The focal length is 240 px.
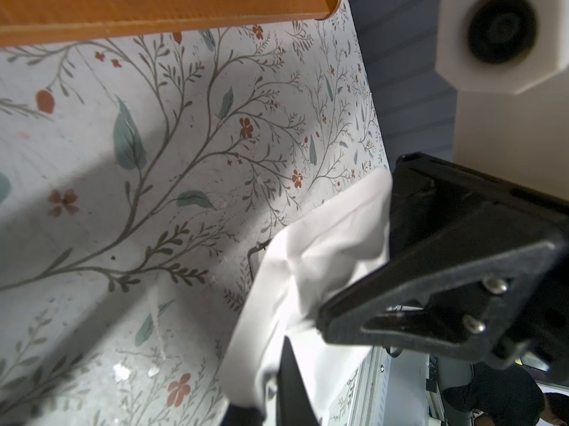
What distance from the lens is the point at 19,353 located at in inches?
3.00

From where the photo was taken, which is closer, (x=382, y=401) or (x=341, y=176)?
(x=341, y=176)

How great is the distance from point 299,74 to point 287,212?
14.8cm

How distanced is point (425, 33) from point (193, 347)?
2.003 feet

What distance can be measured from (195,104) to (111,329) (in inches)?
4.82

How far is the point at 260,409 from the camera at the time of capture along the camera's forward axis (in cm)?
6.3

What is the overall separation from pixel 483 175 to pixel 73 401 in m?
0.198

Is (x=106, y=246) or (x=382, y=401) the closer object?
(x=106, y=246)

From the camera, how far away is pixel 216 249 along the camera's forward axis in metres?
0.150

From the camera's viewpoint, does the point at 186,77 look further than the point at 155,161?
Yes

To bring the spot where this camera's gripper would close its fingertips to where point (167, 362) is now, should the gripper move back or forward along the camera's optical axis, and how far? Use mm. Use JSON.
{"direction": "forward", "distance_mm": 23}

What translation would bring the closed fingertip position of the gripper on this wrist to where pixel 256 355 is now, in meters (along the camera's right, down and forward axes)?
(-0.003, -0.006, -0.017)

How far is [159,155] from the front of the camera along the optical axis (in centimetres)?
12.4

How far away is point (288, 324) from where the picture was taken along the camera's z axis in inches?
3.69

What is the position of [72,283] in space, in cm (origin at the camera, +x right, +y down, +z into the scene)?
(-8.5, 2.6, 9.0)

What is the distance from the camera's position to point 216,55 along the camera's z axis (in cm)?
16.5

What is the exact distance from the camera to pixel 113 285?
0.333 ft

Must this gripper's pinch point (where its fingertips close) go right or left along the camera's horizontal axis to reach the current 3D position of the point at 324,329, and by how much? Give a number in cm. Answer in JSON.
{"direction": "right", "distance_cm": 2.3}

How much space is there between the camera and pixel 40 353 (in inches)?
3.17

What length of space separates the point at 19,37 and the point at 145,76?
5.7 cm

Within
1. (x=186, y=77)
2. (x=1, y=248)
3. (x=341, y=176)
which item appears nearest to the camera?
(x=1, y=248)

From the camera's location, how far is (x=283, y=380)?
70 millimetres

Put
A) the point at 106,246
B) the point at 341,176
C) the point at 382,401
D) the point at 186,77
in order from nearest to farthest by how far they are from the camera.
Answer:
the point at 106,246 < the point at 186,77 < the point at 341,176 < the point at 382,401

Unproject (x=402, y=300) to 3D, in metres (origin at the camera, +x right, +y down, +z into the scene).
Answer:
(0.044, 0.031, 0.095)

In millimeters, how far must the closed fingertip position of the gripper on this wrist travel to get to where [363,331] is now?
40

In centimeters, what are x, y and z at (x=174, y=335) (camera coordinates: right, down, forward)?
(-5.8, 6.1, 12.3)
